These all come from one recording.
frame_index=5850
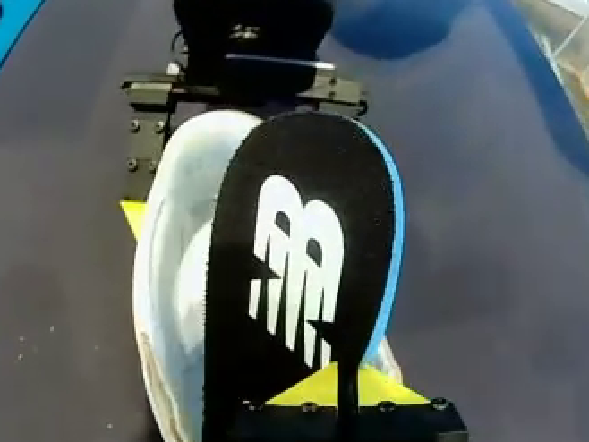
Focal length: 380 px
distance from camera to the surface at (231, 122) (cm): 13.4
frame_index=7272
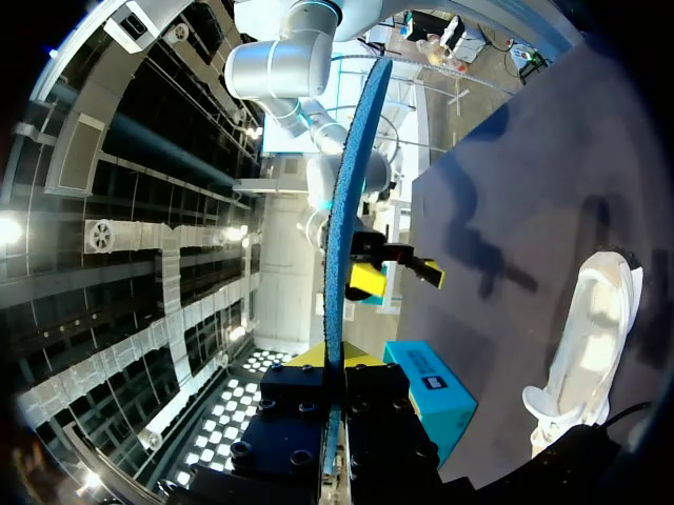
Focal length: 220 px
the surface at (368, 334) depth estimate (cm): 501.4
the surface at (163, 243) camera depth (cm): 391.7
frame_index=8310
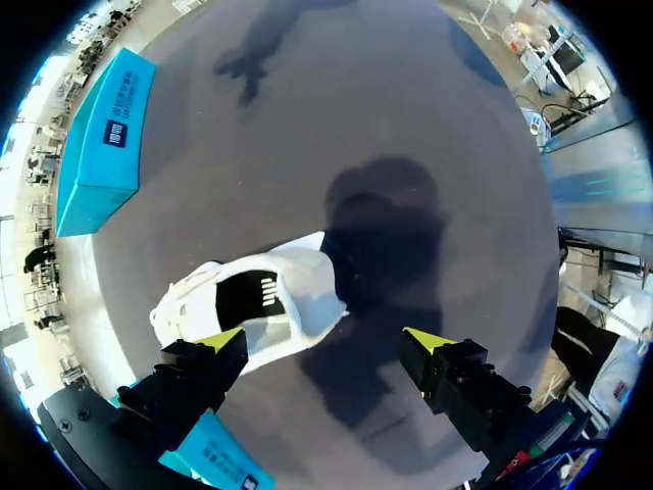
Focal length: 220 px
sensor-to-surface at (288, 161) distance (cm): 22.9
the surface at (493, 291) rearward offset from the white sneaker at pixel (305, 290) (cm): 7.3
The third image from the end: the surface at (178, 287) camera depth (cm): 15.7
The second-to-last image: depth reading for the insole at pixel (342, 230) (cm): 7.5
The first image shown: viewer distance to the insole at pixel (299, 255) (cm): 11.6
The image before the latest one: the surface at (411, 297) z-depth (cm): 87.1
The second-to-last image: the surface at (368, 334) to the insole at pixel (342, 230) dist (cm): 531.7
